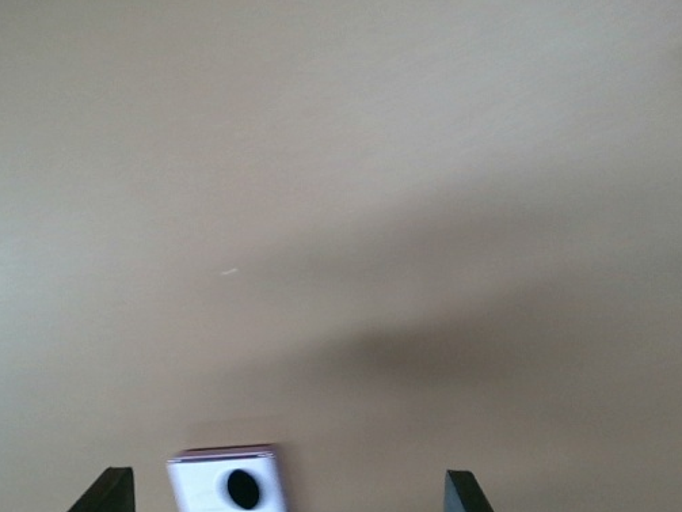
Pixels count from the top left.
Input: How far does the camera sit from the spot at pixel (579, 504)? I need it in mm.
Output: 311 mm.
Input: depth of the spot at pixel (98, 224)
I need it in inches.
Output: 13.5 in.
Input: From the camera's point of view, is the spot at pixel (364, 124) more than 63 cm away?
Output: No.
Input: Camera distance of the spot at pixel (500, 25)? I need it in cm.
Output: 27.7 cm.
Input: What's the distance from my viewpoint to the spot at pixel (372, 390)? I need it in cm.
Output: 32.6 cm.
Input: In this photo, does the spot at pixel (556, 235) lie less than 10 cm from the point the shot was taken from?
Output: No.
